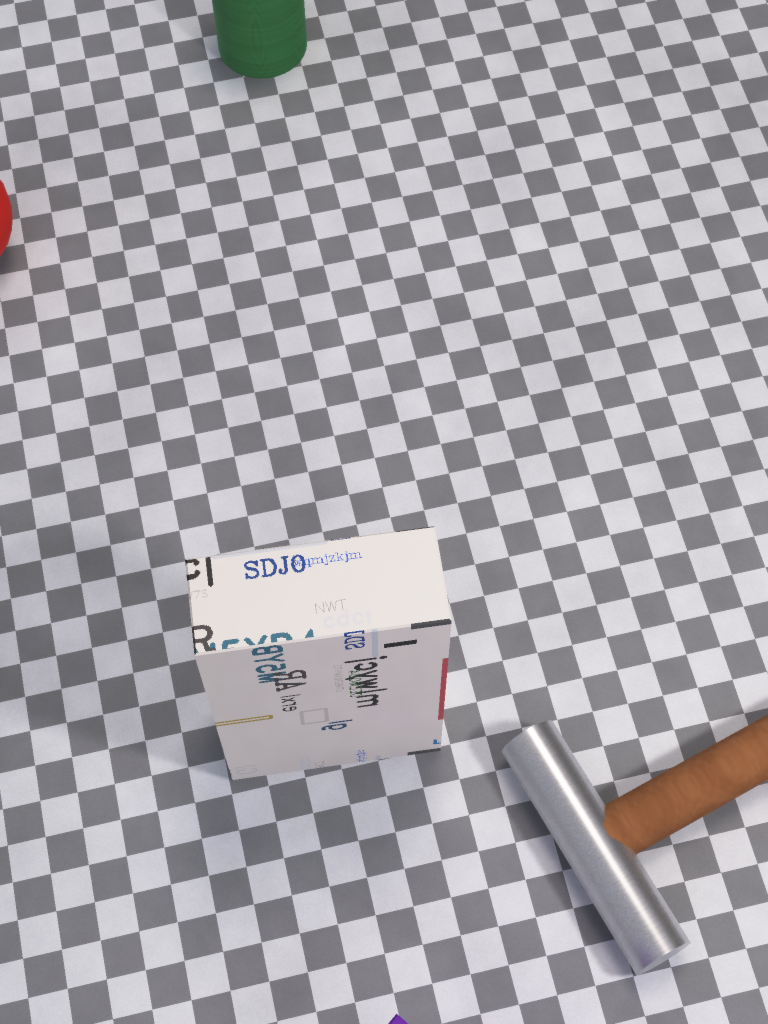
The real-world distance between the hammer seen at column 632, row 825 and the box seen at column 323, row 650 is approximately 7.0 in.
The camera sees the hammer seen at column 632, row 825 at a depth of 27.1 in.
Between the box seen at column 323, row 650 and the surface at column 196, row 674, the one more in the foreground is the box seen at column 323, row 650.
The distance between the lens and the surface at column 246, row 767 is 28.0 in.
